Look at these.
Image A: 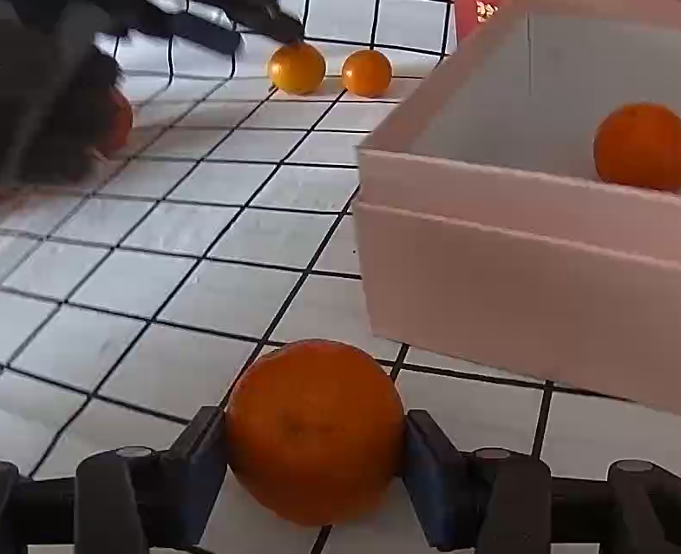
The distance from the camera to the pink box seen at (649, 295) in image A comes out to 6.0 inches.
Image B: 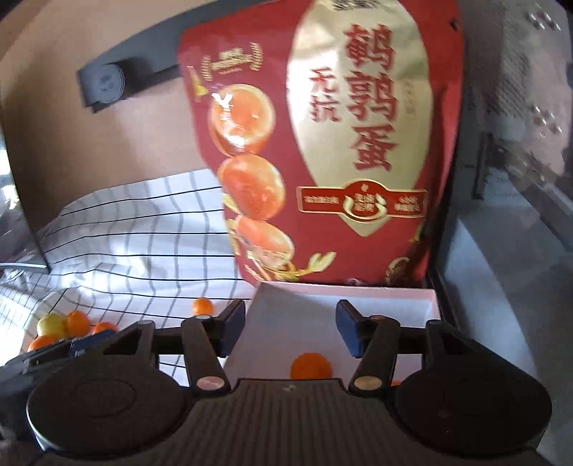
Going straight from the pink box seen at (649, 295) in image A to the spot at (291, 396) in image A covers 3.7 inches.
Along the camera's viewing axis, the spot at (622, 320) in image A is 6.3 inches out.
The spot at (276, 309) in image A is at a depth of 9.1 inches.
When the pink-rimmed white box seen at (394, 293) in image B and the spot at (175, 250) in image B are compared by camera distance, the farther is the spot at (175, 250) in image B.
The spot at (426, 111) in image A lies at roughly 8.1 inches from the camera.
